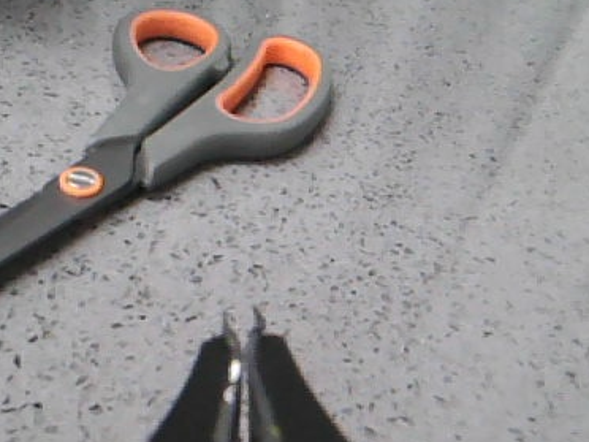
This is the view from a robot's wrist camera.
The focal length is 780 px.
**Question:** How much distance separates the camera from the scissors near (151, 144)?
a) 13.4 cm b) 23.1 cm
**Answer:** b

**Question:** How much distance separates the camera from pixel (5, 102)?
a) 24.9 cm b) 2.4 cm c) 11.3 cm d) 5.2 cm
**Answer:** a

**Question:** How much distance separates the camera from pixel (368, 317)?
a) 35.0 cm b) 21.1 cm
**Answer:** b

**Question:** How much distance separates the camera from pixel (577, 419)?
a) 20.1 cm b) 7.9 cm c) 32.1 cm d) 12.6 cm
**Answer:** a

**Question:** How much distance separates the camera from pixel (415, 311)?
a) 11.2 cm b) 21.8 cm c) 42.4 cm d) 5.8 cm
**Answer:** b

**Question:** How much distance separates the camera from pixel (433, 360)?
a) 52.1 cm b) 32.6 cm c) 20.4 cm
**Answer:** c

